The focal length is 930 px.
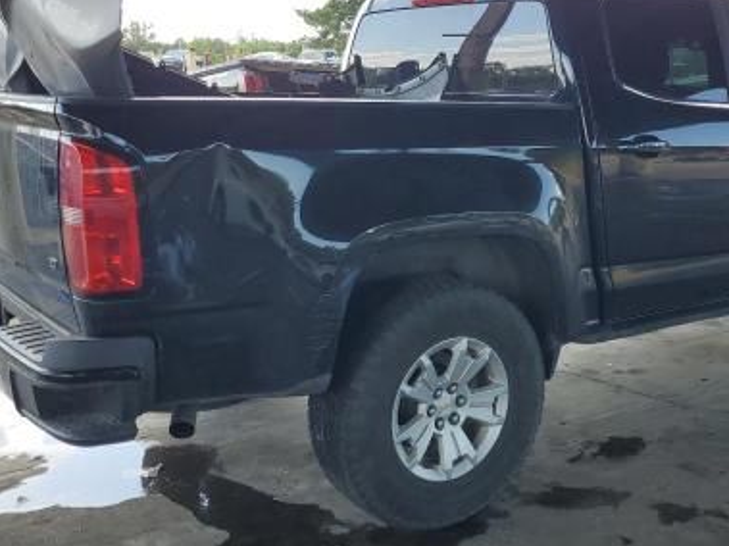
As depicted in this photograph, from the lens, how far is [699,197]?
148 inches

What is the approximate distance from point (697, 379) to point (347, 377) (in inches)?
102

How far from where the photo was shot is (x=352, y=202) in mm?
2859

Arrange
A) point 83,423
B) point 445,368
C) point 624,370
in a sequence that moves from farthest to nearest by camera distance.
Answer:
point 624,370 > point 445,368 > point 83,423

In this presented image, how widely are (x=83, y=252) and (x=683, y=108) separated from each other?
8.00 ft

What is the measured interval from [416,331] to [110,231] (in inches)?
40.3

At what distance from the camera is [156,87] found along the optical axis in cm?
373

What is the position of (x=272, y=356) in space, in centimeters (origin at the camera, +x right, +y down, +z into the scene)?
(-27, 25, 282)

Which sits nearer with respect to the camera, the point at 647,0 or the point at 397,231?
the point at 397,231

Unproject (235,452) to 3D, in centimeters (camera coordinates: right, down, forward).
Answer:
(-55, 77, 405)

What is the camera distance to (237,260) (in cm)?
270

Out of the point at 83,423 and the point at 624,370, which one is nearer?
the point at 83,423

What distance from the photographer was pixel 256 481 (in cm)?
374

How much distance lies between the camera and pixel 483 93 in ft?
12.7

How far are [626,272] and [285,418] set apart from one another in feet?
5.84

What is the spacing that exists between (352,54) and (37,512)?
8.75ft

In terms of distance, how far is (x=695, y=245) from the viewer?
3.83 m

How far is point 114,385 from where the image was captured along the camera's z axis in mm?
2603

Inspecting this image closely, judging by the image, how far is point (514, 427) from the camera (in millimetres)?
3323

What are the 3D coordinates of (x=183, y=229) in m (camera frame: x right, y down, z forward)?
(-0.49, -0.12, 2.61)

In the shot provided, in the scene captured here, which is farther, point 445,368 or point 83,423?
point 445,368

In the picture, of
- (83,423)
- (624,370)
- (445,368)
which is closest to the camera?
(83,423)

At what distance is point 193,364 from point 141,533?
0.96 m
